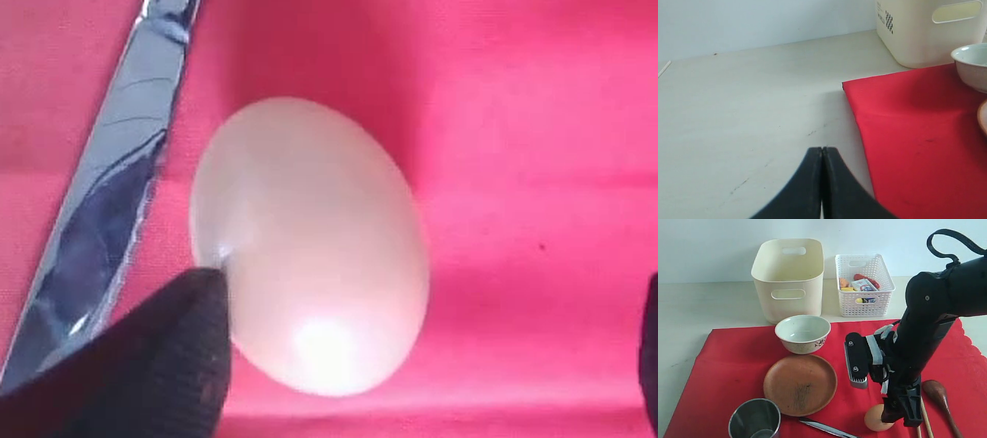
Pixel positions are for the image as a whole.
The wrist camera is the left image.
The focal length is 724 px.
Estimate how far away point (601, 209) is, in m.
0.162
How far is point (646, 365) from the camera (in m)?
0.117
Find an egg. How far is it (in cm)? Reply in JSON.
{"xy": [309, 245], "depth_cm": 12.7}
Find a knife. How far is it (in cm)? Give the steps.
Pixel: (142, 105)
Opposite edges: (108, 85), (173, 109)
Size in pixels = √((173 − 108)² + (109 − 85)²) = 69 px
Real size ≈ 1.4 cm
Depth = focal length × real size ÷ size in pixels = 724 × 1.4 ÷ 69 = 14.7 cm
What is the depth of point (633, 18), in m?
0.155
